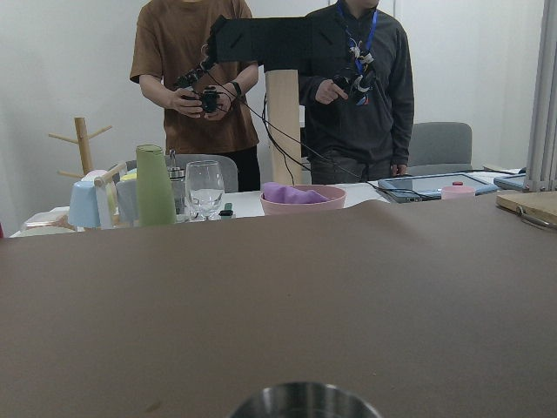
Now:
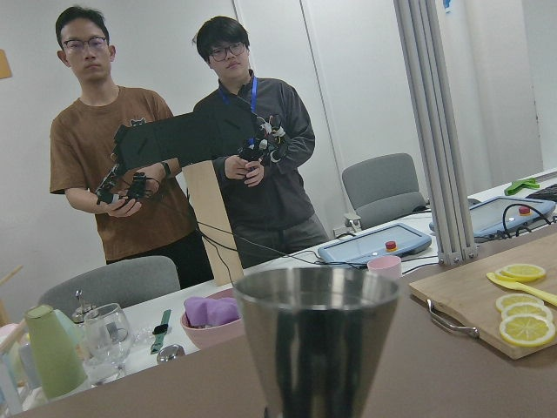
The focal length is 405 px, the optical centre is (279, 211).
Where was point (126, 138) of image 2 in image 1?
[223, 29]
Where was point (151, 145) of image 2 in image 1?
[245, 42]
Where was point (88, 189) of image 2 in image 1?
[162, 82]
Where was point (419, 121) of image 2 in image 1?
[546, 43]
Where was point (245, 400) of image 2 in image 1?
[347, 244]
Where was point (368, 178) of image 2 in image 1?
[423, 139]
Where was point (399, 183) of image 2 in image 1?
[453, 151]
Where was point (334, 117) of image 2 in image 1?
hidden
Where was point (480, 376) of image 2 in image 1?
out of view
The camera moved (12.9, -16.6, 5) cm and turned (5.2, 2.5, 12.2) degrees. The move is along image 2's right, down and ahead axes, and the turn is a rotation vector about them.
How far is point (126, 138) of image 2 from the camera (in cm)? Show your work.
In image 1: (223, 29)
Lens distortion: small
Corrected for the turn = (223, 29) rotated by (-5.2, -2.5, -12.2) degrees = (175, 87)
Disparity in y = 87 − 138 = -51 px
Pixels from centre = 87 − 211 = -124 px
Depth = (focal length × move down − pixels from centre × move ahead) / disparity = (405 × (-16.6) − (-124) × 5) / (-51) = (-6723 − (-620)) / (-51) = -6103 / (-51) = 119.7 cm
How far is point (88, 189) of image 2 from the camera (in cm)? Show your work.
In image 1: (162, 82)
Lens distortion: small
Corrected for the turn = (162, 82) rotated by (-5.2, -2.5, -12.2) degrees = (125, 149)
Disparity in y = 149 − 189 = -40 px
Pixels from centre = 149 − 211 = -62 px
Depth = (focal length × move down − pixels from centre × move ahead) / disparity = (405 × (-16.6) − (-62) × 5) / (-40) = (-6723 − (-310)) / (-40) = -6413 / (-40) = 160.3 cm
